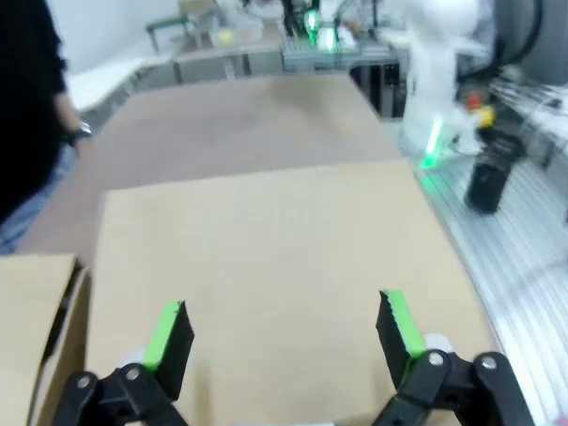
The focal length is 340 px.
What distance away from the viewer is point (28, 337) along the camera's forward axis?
0.175 meters

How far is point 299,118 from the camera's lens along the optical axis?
2.031 feet

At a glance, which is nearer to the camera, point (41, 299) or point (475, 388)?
point (475, 388)

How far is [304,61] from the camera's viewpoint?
5.173ft

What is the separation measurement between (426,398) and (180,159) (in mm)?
518

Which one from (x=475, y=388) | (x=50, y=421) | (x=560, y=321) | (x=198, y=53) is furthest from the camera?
(x=198, y=53)

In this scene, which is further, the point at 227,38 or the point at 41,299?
the point at 227,38

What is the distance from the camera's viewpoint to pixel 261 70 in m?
1.956

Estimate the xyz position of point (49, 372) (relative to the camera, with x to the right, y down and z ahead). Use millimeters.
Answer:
(-154, 105, 168)

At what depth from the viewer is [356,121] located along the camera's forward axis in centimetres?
60.1

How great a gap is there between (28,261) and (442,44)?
77.6 cm

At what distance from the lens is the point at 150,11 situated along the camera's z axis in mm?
2846

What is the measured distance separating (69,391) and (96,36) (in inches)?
131.06

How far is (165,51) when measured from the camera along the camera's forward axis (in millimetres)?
1700

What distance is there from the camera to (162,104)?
2.429 feet

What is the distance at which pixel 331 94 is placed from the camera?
71.7 cm

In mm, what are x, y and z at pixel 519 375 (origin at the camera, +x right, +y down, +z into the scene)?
(325, 223, 349)

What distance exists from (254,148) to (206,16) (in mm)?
1760

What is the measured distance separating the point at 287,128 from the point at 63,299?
0.470m

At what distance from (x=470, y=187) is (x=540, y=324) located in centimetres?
31.0

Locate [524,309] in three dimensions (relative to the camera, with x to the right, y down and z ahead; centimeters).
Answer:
(38.0, 15.1, 42.8)

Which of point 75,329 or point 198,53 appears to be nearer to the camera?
point 75,329

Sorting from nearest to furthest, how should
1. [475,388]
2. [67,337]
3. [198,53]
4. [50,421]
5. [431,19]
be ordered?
[475,388] < [50,421] < [67,337] < [431,19] < [198,53]
